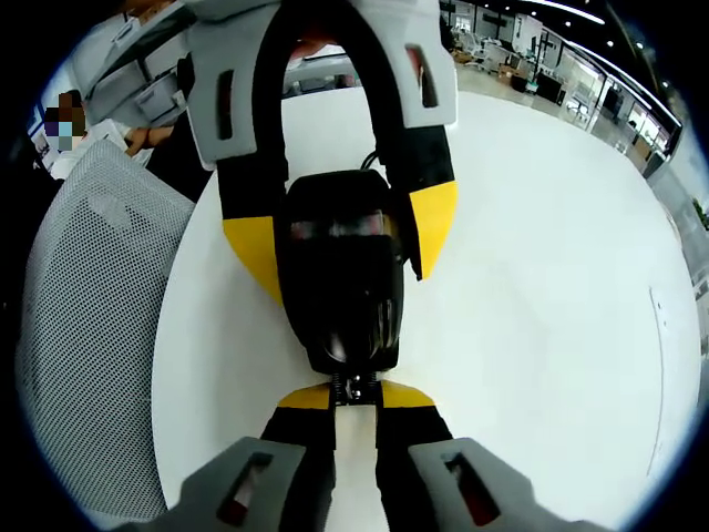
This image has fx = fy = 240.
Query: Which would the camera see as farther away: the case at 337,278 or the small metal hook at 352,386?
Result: The small metal hook
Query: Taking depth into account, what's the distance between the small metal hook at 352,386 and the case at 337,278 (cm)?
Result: Approx. 6.9 cm
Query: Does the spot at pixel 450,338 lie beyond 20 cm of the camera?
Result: No
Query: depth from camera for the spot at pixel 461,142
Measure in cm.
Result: Approx. 22.3 cm
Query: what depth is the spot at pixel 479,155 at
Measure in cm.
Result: Approx. 21.0 cm
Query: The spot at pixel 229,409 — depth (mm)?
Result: Approx. 119 mm
